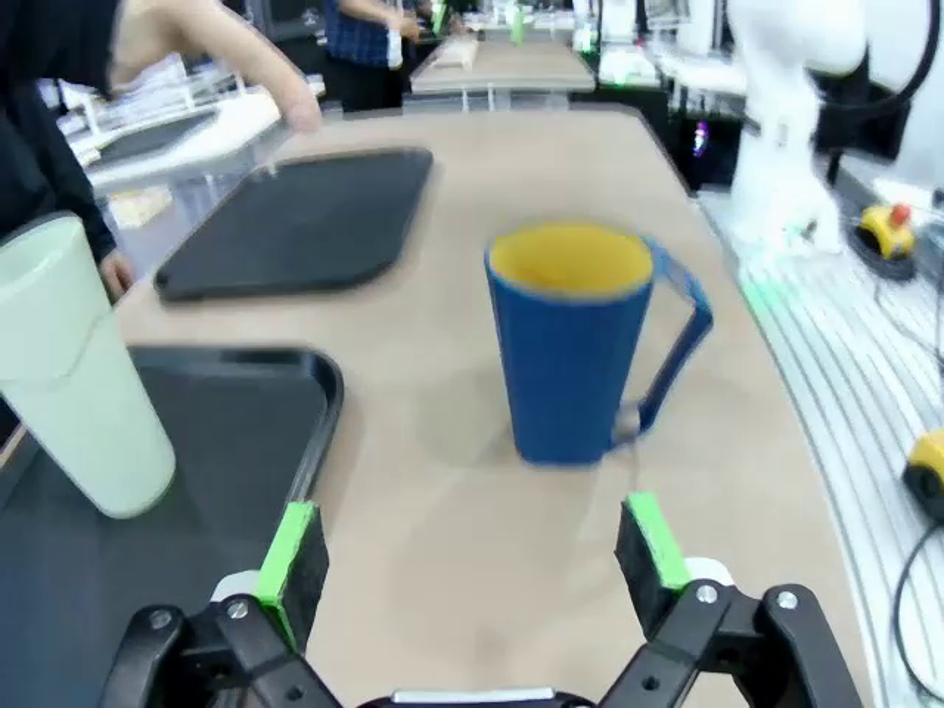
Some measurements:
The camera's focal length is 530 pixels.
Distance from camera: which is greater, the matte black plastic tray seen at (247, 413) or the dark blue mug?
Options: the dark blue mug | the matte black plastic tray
the matte black plastic tray
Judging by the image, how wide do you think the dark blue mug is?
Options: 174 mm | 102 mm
102 mm
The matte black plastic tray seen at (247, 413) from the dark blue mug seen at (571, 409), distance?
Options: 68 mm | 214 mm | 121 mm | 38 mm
214 mm
